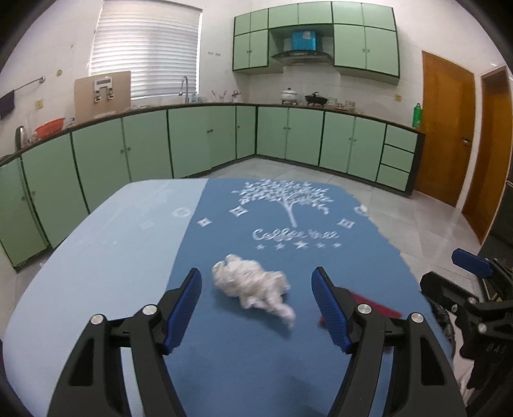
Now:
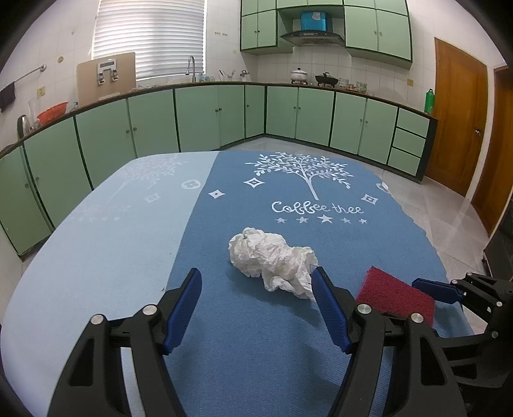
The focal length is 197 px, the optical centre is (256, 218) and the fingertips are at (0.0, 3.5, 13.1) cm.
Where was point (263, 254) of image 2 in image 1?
[240, 278]
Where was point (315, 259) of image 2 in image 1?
[285, 282]
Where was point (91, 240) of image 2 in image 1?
[91, 263]
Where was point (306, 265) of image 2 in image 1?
[276, 287]
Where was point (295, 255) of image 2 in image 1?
[266, 279]
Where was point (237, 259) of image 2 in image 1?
[218, 282]
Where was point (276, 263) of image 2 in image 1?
[250, 286]
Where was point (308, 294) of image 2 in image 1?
[277, 311]
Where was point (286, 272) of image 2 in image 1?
[259, 293]
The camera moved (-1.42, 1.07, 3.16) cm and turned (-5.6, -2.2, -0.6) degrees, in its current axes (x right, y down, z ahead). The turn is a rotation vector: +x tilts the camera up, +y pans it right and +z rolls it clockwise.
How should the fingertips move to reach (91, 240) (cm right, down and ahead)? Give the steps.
Same point in image 1: (91, 263)
Lens distortion: too large to triangulate
Depth by eye ≈ 19.3 cm
Right of the camera ≈ -22.1 cm
Down from the camera ≈ 3.0 cm
From the fingertips = (right, down, depth) - fingertips = (-22.1, 3.0, 19.3) - (0.0, 3.5, 13.1) = (-22.1, -0.5, 6.2) cm
Between the fingers? no
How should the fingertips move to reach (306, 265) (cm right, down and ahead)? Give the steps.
Same point in image 1: (276, 287)
Lens distortion: small
Without the rotation = (276, 287) rotated by (5.6, 2.2, 0.6) degrees = (282, 267)
Disparity in x = 282 - 306 = -24 px
Pixels from centre = 282 - 256 = 26 px
Depth = (focal length * move right - pixels from centre * move ahead) / disparity = (197 * (-1.42) - 26 * 3.16) / (-24) = (-279.74 - 82.16) / (-24) = -361.9 / (-24) = 15.1 cm
Right of the camera ≈ 4.0 cm
Down from the camera ≈ 3.8 cm
From the fingertips = (right, down, depth) - fingertips = (4.0, 3.8, 15.1) - (0.0, 3.5, 13.1) = (4.0, 0.3, 2.0) cm
Between the fingers? no
